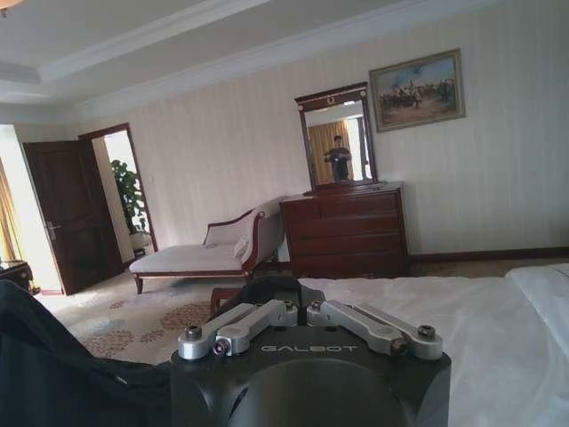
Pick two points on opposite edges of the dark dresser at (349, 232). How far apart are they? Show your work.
Real size ~ 111.8 cm
Edges: (287, 238), (403, 228)
Size in the image = sqrt((403 - 287)**2 + (238 - 228)**2) = 116 px
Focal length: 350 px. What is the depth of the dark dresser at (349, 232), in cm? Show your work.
Depth = focal length * real size / size in the image = 350 * 111.8 / 116 = 337.3 cm
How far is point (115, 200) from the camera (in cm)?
501.0
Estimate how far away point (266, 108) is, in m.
3.806
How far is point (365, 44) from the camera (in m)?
3.324
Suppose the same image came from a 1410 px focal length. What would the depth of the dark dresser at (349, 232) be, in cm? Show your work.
Depth = focal length * real size / size in the image = 1410 * 111.8 / 116 = 1358.9 cm
